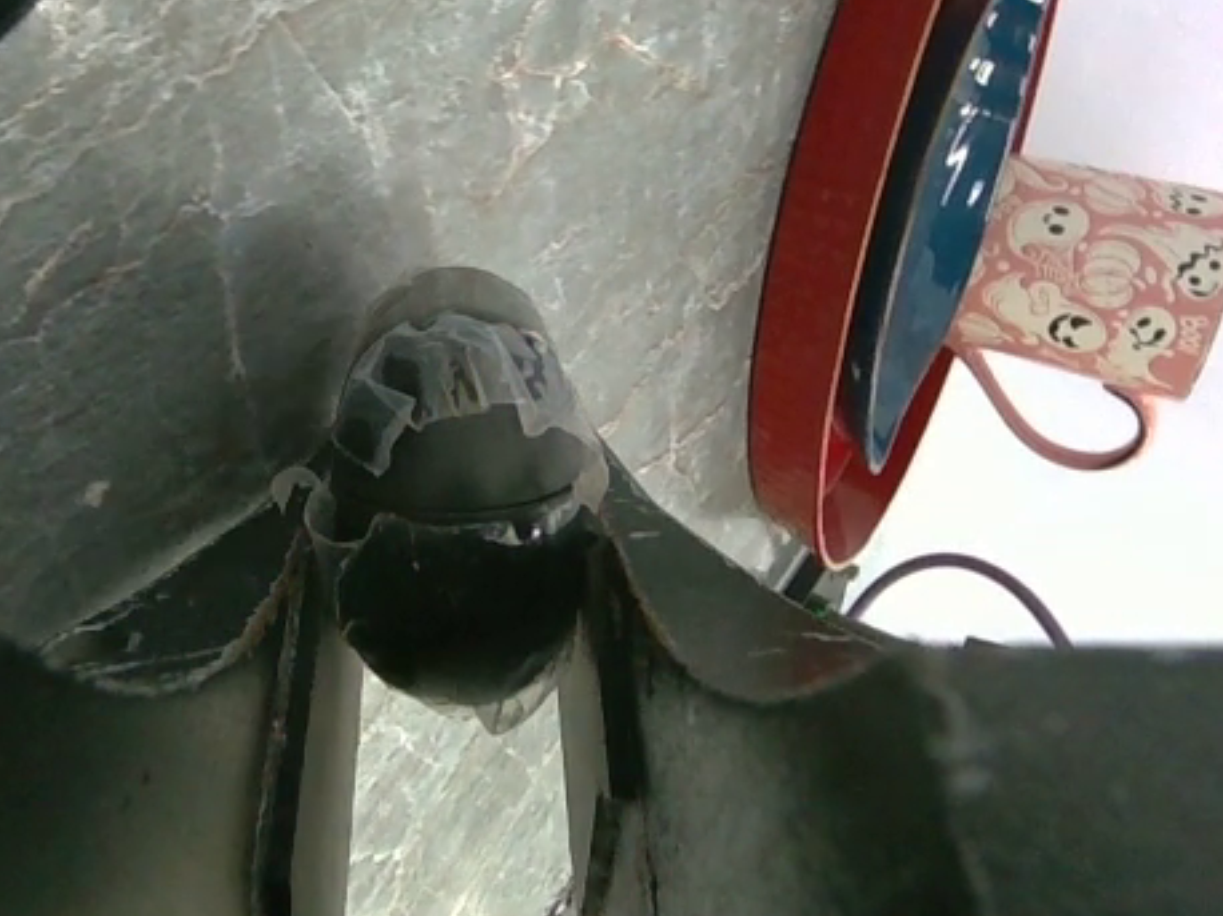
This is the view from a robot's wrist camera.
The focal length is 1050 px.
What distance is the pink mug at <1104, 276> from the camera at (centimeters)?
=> 41.0 centimeters
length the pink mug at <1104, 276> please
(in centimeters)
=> 13.0 centimeters
